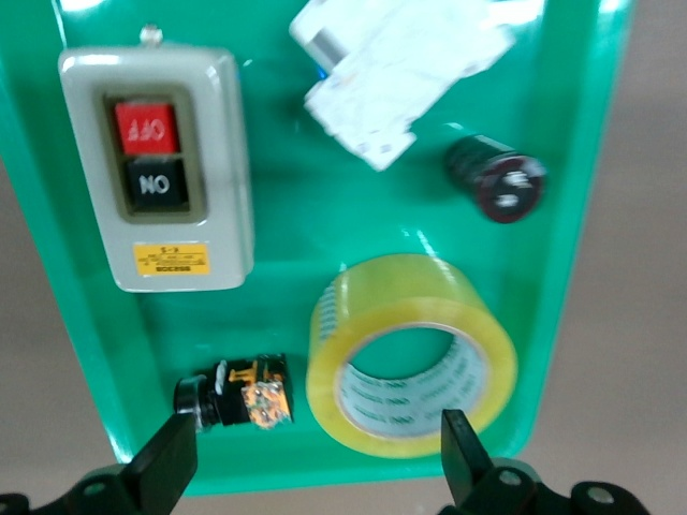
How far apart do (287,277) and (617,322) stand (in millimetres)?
217

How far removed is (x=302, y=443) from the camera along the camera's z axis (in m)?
0.287

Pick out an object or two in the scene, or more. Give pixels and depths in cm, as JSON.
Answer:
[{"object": "green tray", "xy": [279, 279], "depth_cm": 24.2}, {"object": "black button", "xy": [496, 177], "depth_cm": 17.2}, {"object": "white breaker", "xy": [397, 64], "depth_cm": 16.4}, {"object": "grey switch box", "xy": [161, 173], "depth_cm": 15.9}, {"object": "tape", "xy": [403, 289], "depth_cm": 20.7}]

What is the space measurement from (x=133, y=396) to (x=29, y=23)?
0.192m

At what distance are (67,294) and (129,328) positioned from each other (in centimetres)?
4.1

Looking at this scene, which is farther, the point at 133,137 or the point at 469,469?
the point at 133,137

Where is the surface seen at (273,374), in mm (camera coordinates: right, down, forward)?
(-44, 68, 250)

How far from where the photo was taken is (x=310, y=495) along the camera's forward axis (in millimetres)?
327

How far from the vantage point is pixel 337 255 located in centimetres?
23.8

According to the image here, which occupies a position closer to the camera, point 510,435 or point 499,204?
point 499,204

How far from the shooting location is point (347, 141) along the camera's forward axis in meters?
0.176

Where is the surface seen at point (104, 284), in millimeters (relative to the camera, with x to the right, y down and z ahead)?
(-125, 12, 214)

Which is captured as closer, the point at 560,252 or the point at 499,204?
the point at 499,204

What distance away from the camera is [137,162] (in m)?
0.157

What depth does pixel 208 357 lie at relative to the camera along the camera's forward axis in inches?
10.30

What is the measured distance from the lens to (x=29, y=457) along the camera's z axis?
11.38 inches

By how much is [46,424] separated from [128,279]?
0.179 metres

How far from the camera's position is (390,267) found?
22.7cm
